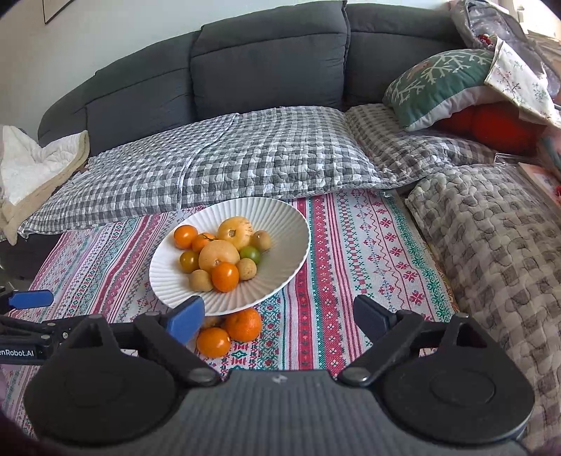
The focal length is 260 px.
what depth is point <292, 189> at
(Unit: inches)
17 in
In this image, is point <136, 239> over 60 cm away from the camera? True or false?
False
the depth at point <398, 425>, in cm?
4 cm
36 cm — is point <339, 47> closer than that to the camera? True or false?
False
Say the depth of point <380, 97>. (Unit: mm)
733 mm
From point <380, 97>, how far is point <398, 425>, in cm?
92 cm
